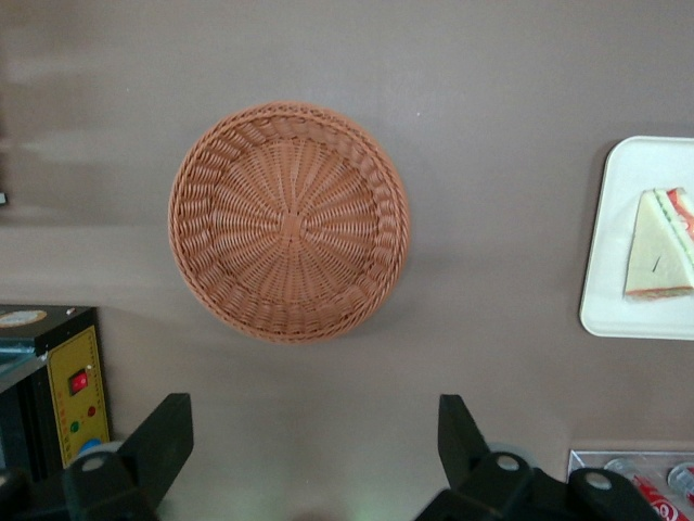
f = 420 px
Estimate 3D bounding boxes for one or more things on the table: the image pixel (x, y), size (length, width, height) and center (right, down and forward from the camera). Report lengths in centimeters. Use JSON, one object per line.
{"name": "brown wicker basket", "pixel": [288, 221], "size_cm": [28.4, 28.0, 5.5], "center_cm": [-7.1, -4.3, 53.6]}

